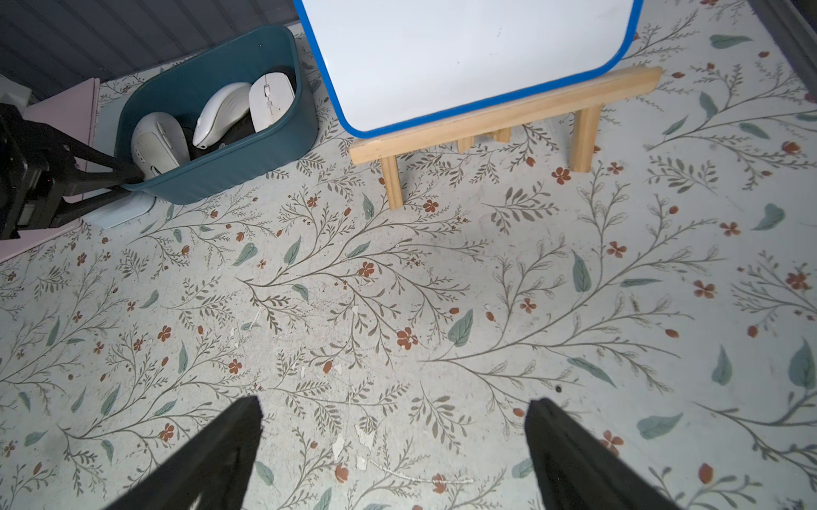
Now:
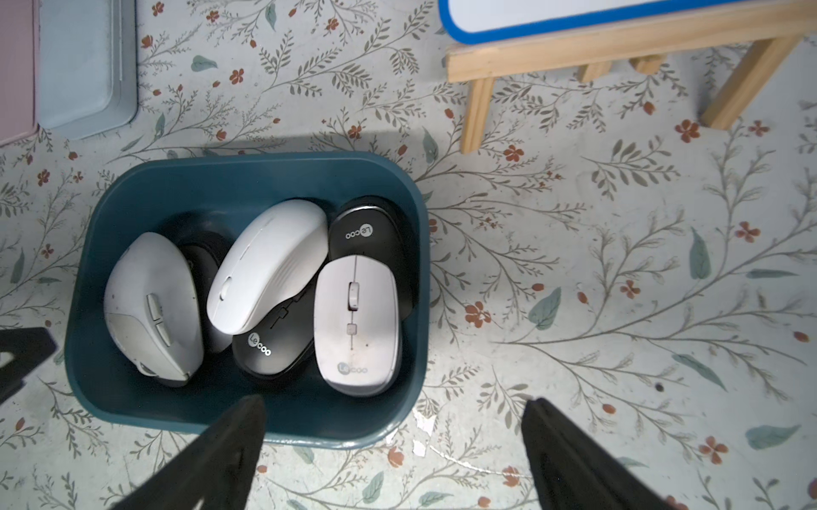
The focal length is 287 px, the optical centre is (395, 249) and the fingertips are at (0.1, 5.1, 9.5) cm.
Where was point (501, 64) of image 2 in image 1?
[386, 149]
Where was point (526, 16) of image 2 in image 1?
[401, 117]
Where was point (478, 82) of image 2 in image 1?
[384, 160]
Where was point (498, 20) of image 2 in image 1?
[383, 121]
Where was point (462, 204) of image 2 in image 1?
[393, 249]
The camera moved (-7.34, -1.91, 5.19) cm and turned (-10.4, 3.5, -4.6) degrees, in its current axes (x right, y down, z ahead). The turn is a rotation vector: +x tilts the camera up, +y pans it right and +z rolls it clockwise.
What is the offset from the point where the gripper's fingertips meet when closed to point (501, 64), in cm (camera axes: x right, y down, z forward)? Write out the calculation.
In image 1: (386, 149)
Lens distortion: small
With the camera's turn undone = (386, 149) rotated by (10.4, -3.5, 4.6) degrees = (378, 84)
Parallax in x = 378 - 501 = -123 px
Pixels from centre = 378 - 395 = -17 px
Depth = (focal length * move right - pixels from centre * move ahead) / parallax = (287 * (-7.34) - (-17) * 5.19) / (-123) = (-2106.58 - (-88.23)) / (-123) = -2018.35 / (-123) = 16.4 cm
Right of the camera ~ 6.1 cm
Down from the camera ~ -9.9 cm
From the fingertips = (right, down, depth) - fingertips = (6.1, -9.9, 16.4) - (0.1, 5.1, 9.5) = (6.0, -15.0, 6.9) cm
Would the fingertips close on that exact spot? no
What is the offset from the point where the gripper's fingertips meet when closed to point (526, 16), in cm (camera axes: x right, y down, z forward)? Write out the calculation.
In image 1: (401, 117)
Lens distortion: small
With the camera's turn undone = (401, 117) rotated by (10.4, -3.5, 4.6) degrees = (397, 48)
Parallax in x = 397 - 526 = -129 px
Pixels from centre = 397 - 395 = 2 px
Depth = (focal length * move right - pixels from centre * move ahead) / parallax = (287 * (-7.34) - 2 * 5.19) / (-129) = (-2106.58 - 10.38) / (-129) = -2116.96 / (-129) = 16.4 cm
Right of the camera ~ 7.5 cm
Down from the camera ~ -12.5 cm
From the fingertips = (right, down, depth) - fingertips = (7.5, -12.5, 16.4) - (0.1, 5.1, 9.5) = (7.4, -17.6, 6.9) cm
Would the fingertips close on that exact spot? no
